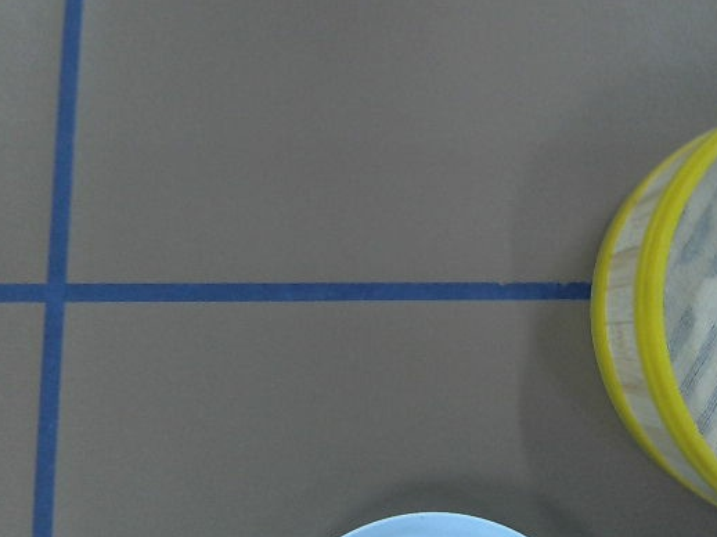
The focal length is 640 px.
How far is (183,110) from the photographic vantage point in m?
0.35

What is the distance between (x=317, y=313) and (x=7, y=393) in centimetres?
16.4

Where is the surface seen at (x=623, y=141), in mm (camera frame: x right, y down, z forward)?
(146, -70, 351)

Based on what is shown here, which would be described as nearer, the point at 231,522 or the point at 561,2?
the point at 231,522

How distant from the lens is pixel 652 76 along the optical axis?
35.5cm

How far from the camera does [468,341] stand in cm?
33.9

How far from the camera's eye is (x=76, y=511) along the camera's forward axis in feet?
1.08

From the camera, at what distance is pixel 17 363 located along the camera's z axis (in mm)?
338

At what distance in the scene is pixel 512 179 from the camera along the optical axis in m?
0.35

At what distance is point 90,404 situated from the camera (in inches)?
13.23

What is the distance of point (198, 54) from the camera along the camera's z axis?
14.03 inches

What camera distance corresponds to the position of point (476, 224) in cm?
34.6

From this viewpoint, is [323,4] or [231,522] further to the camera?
[323,4]

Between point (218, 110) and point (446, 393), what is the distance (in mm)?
196

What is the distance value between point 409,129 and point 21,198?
21.0 cm

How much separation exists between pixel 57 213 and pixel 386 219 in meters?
0.17

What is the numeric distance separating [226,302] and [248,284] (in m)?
0.01

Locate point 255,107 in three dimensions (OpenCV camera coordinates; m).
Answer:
(-0.056, -0.088, 0.353)

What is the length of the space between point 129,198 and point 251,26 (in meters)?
0.12

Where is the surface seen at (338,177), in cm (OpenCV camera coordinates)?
(-1.1, -4.9, 34.9)
